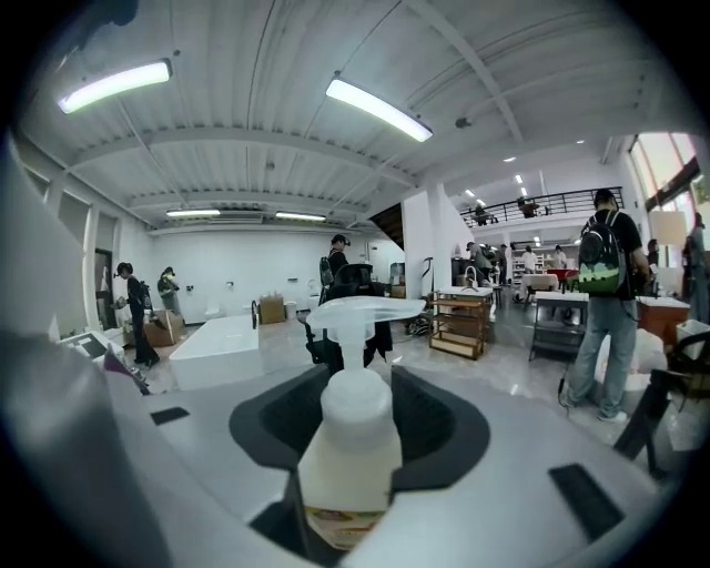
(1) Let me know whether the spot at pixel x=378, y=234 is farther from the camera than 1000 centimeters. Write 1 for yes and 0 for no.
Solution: 0
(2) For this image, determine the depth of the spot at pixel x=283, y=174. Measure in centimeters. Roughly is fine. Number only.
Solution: 252
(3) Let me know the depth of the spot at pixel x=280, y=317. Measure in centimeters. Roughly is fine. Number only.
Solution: 432
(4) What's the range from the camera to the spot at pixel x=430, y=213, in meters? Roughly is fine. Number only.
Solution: 2.70
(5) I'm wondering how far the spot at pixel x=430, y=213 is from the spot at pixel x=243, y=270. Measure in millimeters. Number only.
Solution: 4894
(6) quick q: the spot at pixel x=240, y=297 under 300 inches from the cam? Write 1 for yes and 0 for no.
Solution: 1
